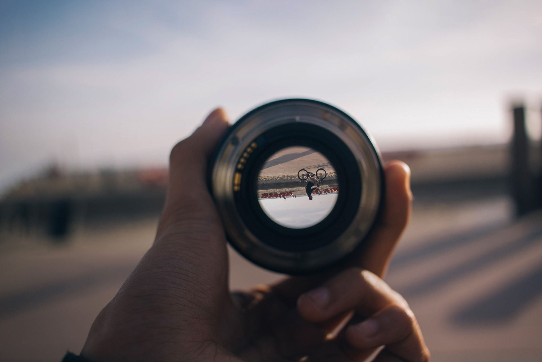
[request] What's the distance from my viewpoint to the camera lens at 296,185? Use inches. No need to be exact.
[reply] 6 in
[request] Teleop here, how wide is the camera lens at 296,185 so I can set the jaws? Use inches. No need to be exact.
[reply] 3 in
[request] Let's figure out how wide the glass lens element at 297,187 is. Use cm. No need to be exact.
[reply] 3 cm
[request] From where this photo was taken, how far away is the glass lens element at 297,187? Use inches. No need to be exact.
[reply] 6 in
